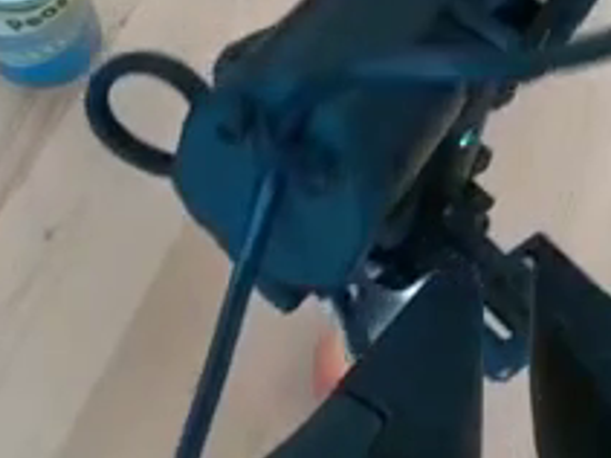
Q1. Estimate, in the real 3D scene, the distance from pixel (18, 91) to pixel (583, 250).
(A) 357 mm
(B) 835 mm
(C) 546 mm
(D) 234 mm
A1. A

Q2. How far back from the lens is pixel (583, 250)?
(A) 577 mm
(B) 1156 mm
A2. A

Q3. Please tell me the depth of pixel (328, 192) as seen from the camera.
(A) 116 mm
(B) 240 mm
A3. B

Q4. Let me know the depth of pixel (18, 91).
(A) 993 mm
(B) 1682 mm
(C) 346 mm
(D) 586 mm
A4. D

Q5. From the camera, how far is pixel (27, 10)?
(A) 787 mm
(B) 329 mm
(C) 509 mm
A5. C

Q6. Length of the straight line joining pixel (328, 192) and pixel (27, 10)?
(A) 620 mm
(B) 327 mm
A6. B

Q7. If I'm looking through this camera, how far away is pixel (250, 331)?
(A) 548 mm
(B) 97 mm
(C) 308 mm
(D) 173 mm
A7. A

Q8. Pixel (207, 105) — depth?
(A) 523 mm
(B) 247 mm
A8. B

